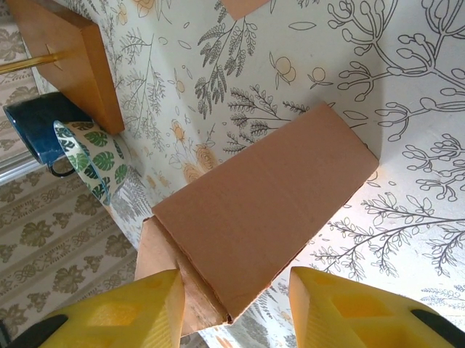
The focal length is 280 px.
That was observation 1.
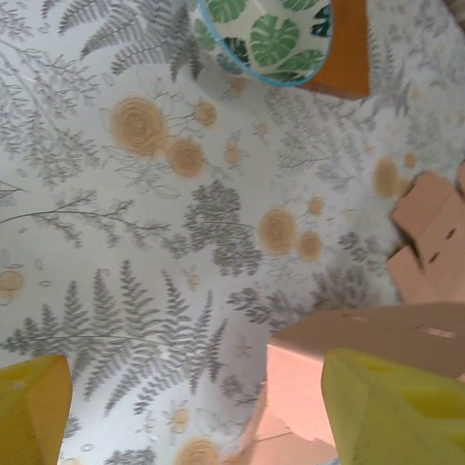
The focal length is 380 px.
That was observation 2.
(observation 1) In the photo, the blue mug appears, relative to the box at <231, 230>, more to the left.
